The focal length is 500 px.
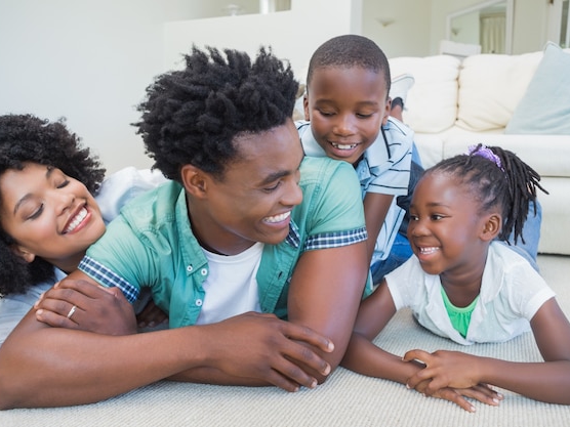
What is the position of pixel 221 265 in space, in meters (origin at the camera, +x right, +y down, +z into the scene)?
(-0.14, 0.12, 1.11)

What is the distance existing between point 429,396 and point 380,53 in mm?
897

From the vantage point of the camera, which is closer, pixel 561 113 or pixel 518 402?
pixel 518 402

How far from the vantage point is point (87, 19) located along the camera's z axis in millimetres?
3350

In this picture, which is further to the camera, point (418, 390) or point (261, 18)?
point (261, 18)

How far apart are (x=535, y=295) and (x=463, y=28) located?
7491mm

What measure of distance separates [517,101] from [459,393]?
2.17 meters

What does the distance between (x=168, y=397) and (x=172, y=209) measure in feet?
1.30

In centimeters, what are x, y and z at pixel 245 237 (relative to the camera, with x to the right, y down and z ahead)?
(-8, 5, 103)

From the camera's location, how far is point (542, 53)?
2766 millimetres

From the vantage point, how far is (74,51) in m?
3.29

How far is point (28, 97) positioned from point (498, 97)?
2736 millimetres

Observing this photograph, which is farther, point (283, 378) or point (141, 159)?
point (141, 159)

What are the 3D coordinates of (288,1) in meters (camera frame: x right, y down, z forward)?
(0.04, -2.32, 5.44)

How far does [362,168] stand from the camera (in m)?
1.44

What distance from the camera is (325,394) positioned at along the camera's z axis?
1.03 metres

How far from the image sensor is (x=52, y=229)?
113cm

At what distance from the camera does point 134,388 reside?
39.1 inches

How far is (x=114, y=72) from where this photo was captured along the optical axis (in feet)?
12.1

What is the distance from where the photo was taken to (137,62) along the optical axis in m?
3.94

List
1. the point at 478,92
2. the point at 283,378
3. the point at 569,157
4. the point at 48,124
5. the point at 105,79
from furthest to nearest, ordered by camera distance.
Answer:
the point at 105,79 > the point at 478,92 > the point at 569,157 > the point at 48,124 > the point at 283,378

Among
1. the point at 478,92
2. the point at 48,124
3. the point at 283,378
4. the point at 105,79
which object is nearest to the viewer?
the point at 283,378

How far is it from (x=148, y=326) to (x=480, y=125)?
226cm
